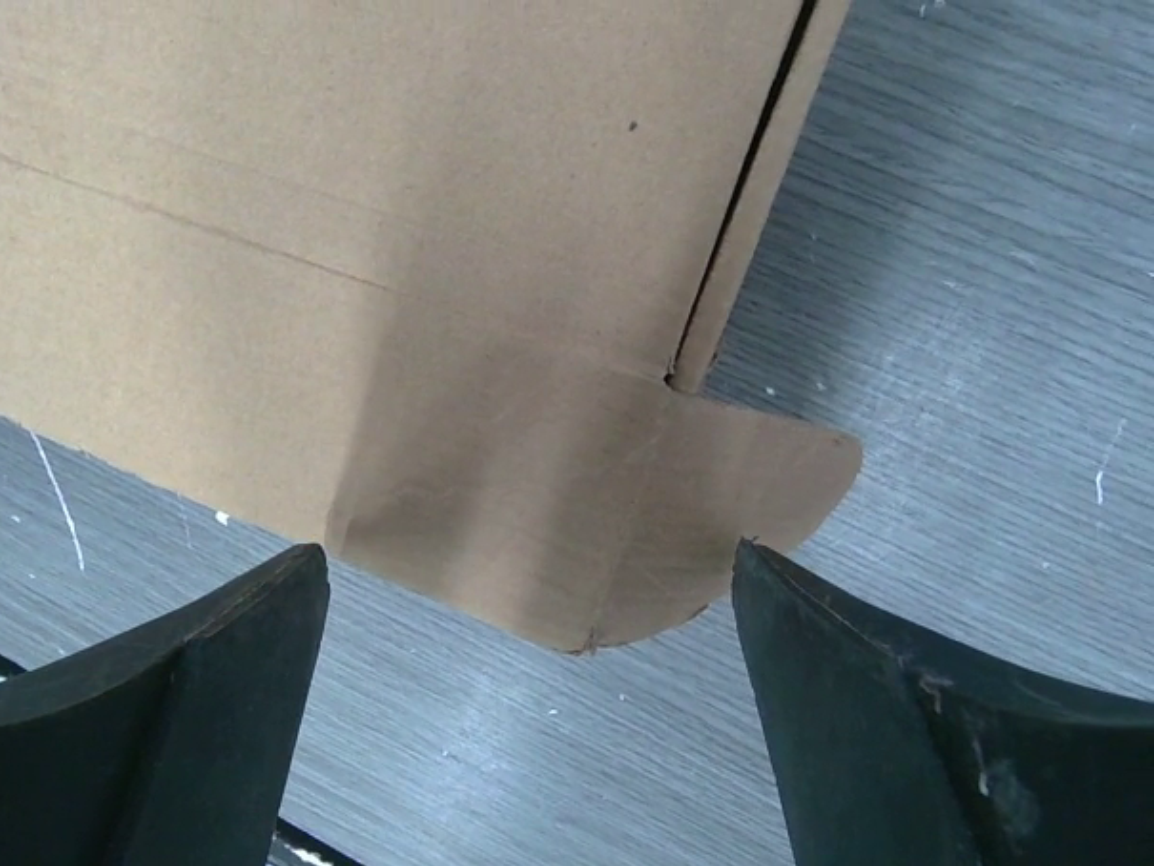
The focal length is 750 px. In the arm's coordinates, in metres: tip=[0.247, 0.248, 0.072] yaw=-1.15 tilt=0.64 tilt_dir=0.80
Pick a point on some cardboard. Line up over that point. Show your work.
Cardboard: pixel (363, 275)
Going straight down, the gripper lands at: (522, 556)
Gap right in the picture ≈ -0.025 m
Gap up in the picture ≈ 0.054 m
Picture right, in the arm's axes = (cos(yaw), sin(yaw)) = (cos(-1.15), sin(-1.15)) = (0.408, -0.913)
Picture up, in the arm's axes = (-sin(yaw), cos(yaw)) = (0.913, 0.408)
Move = gap right × picture right + gap up × picture up = -0.025 × (0.408, -0.913) + 0.054 × (0.913, 0.408) = (0.039, 0.045) m
Goal = tip + move = (0.247, 0.248) + (0.039, 0.045) = (0.286, 0.293) m
Distance to move = √(0.039² + 0.045²) = 0.060 m
Lined up before the move (within 0.02 m)? 0.060 ≥ 0.02, so no
